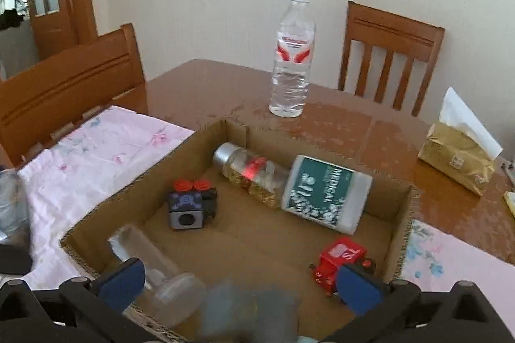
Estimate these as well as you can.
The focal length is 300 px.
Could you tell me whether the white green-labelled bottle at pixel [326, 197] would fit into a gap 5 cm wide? Nope.
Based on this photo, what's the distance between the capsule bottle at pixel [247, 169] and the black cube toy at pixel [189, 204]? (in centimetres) 7.5
